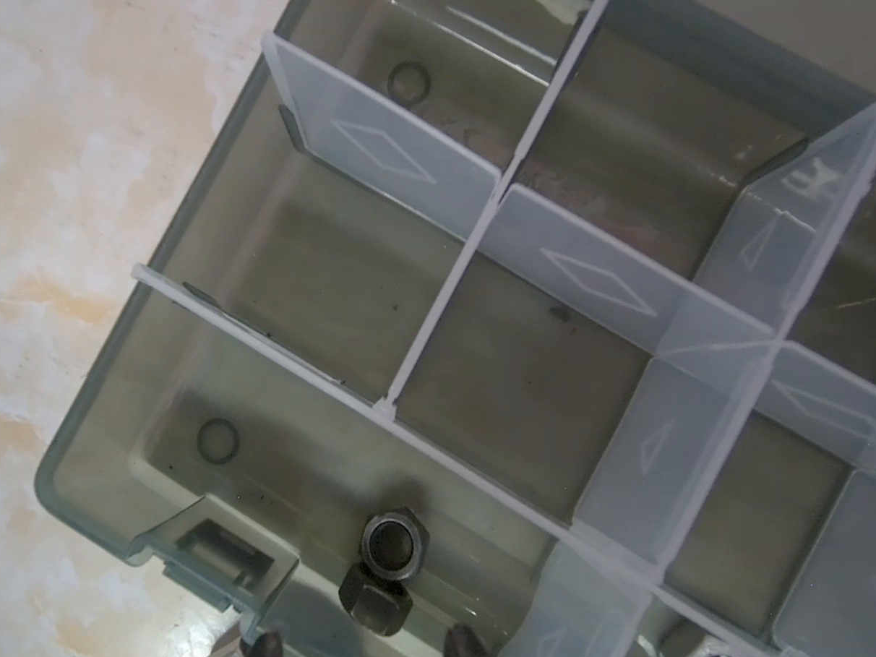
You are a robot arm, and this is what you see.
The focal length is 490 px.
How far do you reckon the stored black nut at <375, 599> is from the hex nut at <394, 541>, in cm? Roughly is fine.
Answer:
2 centimetres
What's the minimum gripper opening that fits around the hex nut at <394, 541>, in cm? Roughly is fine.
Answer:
2 centimetres
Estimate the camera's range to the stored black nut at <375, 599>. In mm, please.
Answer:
154 millimetres
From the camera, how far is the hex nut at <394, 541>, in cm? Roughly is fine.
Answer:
16 centimetres
